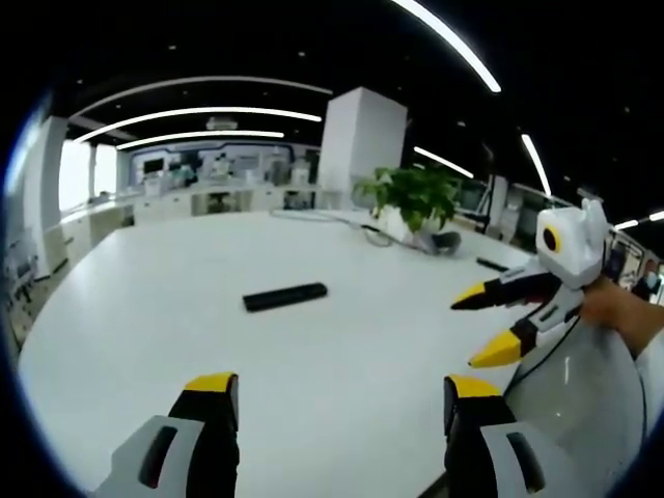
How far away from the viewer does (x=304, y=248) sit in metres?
0.62

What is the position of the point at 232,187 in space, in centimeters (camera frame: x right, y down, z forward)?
(-138.1, -100.0, 236.4)

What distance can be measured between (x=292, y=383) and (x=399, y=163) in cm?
384.1

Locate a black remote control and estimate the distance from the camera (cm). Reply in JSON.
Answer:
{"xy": [284, 297], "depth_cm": 36.0}

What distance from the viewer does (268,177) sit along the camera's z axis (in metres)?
3.28

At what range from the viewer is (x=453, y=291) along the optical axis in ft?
1.58

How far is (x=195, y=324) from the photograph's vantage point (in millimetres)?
268

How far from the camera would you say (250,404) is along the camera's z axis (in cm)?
18.1

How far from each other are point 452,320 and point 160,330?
49.6 cm

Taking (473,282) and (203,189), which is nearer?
(473,282)

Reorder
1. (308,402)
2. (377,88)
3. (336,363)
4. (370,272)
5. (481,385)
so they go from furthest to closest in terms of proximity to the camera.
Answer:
(377,88) → (370,272) → (336,363) → (308,402) → (481,385)

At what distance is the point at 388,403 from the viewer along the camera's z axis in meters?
0.21

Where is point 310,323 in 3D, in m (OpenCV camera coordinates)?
(-0.050, 0.084, 0.324)

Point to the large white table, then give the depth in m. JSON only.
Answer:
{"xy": [156, 301], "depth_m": 0.288}

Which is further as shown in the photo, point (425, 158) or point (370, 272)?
point (425, 158)

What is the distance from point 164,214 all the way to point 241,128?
3.04m

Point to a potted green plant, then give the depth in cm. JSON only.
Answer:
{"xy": [412, 197], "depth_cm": 68.1}

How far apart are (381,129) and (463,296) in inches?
138.46

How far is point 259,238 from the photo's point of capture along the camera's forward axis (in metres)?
0.66

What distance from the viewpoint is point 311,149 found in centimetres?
447.2
